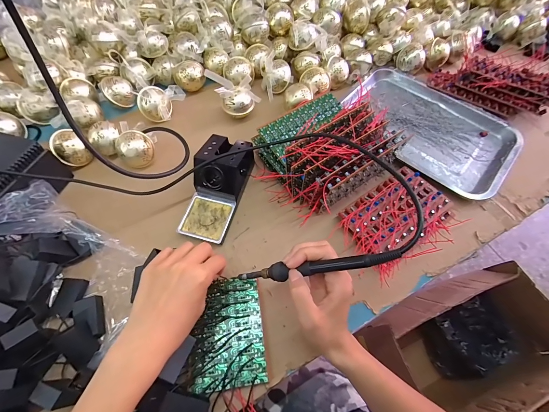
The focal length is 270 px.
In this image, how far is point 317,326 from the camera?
0.900 feet

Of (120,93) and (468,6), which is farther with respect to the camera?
(468,6)

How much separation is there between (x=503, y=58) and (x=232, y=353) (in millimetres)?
707

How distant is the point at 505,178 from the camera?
435 mm

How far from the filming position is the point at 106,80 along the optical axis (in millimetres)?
502

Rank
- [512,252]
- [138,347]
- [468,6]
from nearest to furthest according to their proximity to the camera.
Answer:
[138,347], [468,6], [512,252]

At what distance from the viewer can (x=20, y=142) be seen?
1.291ft

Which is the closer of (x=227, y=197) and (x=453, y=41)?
(x=227, y=197)

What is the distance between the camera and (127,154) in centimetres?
43.7

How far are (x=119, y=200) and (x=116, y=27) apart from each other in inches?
13.45

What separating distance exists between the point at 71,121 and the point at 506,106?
689 mm

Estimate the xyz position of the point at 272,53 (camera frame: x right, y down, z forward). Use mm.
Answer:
(-4, -304, 537)

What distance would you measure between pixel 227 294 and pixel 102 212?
254 mm

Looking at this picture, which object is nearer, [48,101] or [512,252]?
[48,101]

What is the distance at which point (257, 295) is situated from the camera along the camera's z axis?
0.36m

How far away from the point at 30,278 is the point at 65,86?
360 mm

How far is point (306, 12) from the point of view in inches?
21.48

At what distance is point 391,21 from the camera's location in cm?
54.9

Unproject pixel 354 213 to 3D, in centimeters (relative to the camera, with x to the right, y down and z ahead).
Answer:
(12.1, 1.2, 40.5)

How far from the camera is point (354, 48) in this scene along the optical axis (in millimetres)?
563

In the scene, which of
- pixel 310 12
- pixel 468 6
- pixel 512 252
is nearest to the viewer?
pixel 310 12

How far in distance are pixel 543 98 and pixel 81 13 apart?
87.3 cm

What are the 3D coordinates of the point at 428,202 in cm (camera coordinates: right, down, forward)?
(23.4, -0.5, 41.0)
